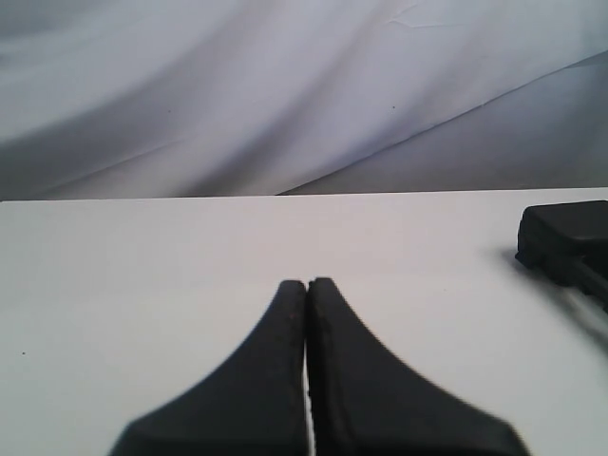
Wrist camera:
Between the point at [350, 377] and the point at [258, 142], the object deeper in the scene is the point at [258, 142].
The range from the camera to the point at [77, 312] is 18.3 inches.
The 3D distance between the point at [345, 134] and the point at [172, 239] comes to 17.3 inches.
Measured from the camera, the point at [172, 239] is 23.3 inches away.
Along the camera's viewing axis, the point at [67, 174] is 36.4 inches out.
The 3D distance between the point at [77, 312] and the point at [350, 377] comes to 18.2 inches.
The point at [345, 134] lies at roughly 35.7 inches from the camera.
